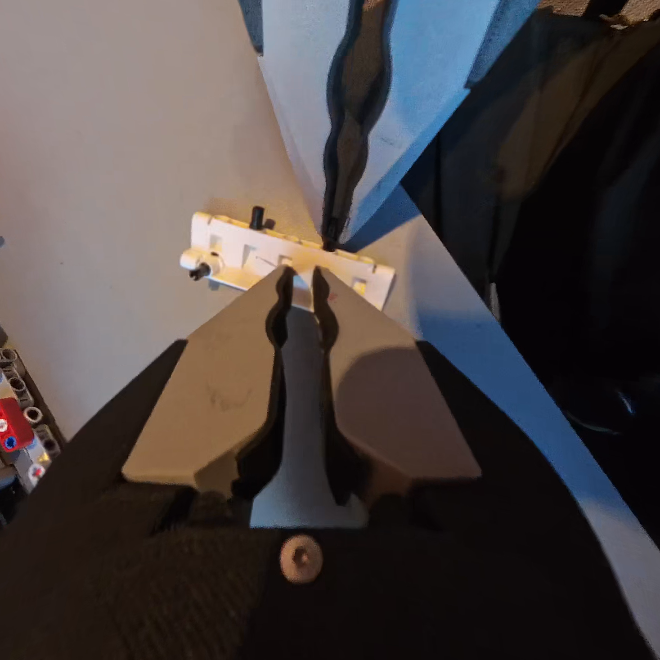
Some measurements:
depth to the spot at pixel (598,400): 0.177 meters
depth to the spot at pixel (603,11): 0.359 meters
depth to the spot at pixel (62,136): 0.166 meters
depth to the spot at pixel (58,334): 0.165 meters
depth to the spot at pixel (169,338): 0.161 meters
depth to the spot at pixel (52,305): 0.165 meters
